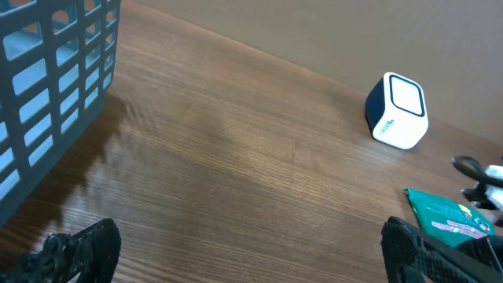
What translation of the gripper, in its own frame, lands the fingertips on the basket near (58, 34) (centimeters)? Answer: left by 12.1 centimetres, up by 6.3 centimetres, forward by 10.1 centimetres
Please report the left/right offset of the large green package from the gripper. In centimeters, please. Answer: right by 27.4 centimetres
